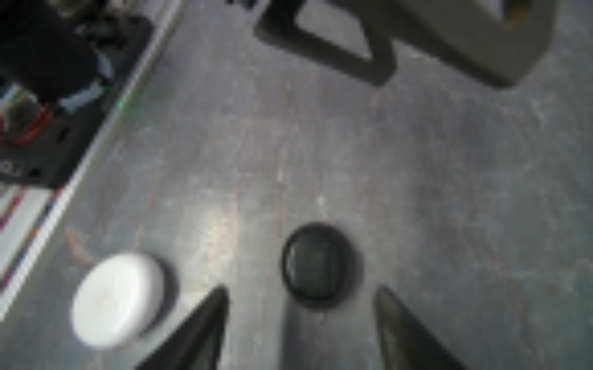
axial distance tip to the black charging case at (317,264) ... 3.0 cm
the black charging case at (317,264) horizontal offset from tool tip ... 1.2 cm to the right
